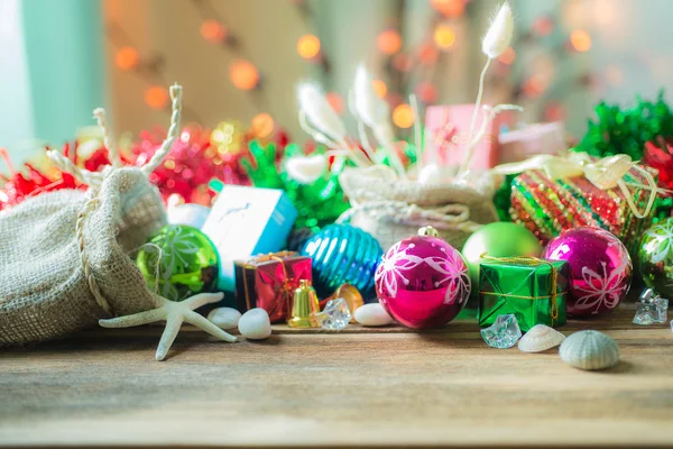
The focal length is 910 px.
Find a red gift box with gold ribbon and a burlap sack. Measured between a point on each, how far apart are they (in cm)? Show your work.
Red gift box with gold ribbon: at (582, 195), depth ~ 67.1 cm
Burlap sack: at (416, 205), depth ~ 67.7 cm
Difference across the image ~ 12.2 cm
Depth difference = 67.7 - 67.1 = 0.6 cm
Distance = sqrt(difference across the image**2 + depth difference**2) = sqrt(12.2**2 + 0.6**2) = 12.2 cm
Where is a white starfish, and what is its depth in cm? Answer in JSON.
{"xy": [173, 319], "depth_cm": 60.8}
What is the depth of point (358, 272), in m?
0.67
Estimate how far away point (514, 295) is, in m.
0.59
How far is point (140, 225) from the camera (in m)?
0.66
